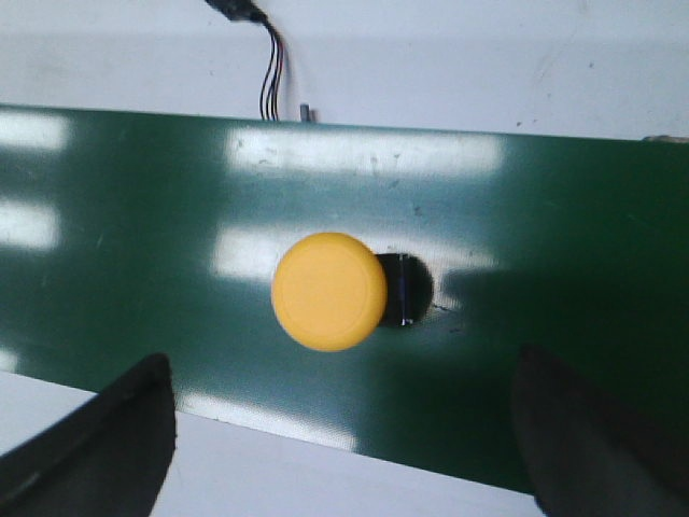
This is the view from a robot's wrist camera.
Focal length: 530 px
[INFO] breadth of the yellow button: 3.0 cm
